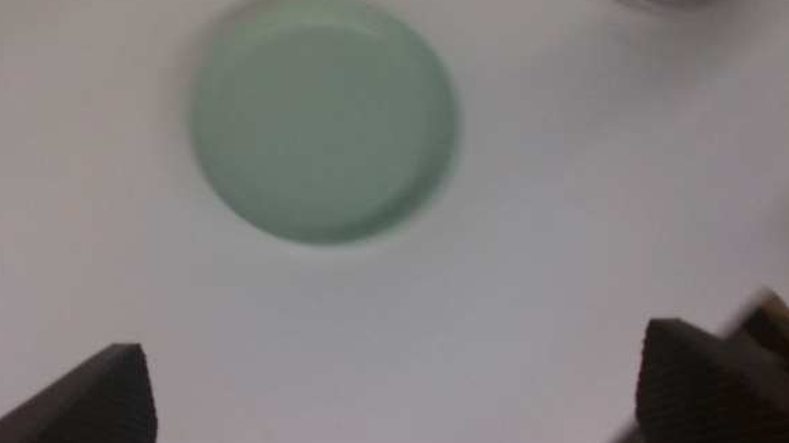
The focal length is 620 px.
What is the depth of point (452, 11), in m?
0.49
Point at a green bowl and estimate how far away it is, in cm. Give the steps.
Location: (325, 117)
Edges: (190, 119), (458, 119)
Size in pixels = 458 - 190 = 268 px
Actual size ≈ 19.2 cm
Distance = focal length * actual size / size in pixels = 620 * 19.2 / 268 = 44.4 cm
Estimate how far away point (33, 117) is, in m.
0.42
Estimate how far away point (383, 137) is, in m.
0.45
